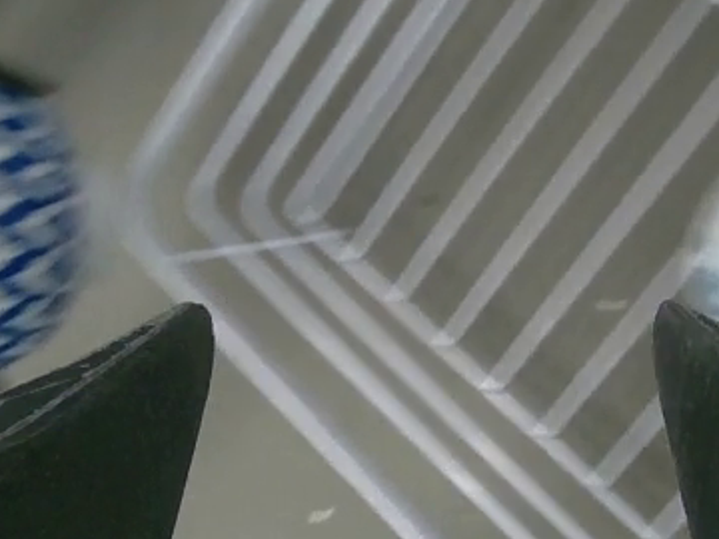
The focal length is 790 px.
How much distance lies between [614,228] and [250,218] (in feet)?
0.647

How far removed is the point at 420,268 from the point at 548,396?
8.6 cm

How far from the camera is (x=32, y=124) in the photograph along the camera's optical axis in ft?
0.936

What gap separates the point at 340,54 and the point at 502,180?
112 millimetres

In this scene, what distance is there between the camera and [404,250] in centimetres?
38.7

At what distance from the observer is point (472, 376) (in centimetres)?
37.0

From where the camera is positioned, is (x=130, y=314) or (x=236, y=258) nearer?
(x=236, y=258)

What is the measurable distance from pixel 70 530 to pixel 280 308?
32.6 cm

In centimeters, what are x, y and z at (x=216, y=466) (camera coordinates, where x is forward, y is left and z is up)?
(44.7, 7.7, -10.7)

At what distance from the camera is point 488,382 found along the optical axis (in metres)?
0.366

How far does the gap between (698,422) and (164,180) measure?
0.388 meters

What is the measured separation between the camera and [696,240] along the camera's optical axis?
1.035 ft

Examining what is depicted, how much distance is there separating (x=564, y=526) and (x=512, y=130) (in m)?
0.180

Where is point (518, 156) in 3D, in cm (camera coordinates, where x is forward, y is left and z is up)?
(35.5, -7.4, 5.2)

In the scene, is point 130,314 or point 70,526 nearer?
point 70,526

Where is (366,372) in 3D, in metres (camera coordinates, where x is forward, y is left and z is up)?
(0.399, -0.004, -0.051)

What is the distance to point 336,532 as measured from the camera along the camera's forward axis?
0.409 m

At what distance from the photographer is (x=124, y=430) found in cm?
11.3

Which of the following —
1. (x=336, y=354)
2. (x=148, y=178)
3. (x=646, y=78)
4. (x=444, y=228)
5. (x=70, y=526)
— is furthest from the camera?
(x=148, y=178)

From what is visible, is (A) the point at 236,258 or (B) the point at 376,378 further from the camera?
(A) the point at 236,258

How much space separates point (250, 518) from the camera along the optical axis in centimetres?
43.7

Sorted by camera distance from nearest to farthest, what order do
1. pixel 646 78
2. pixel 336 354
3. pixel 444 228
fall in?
pixel 646 78
pixel 444 228
pixel 336 354

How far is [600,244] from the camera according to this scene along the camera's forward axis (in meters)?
0.336
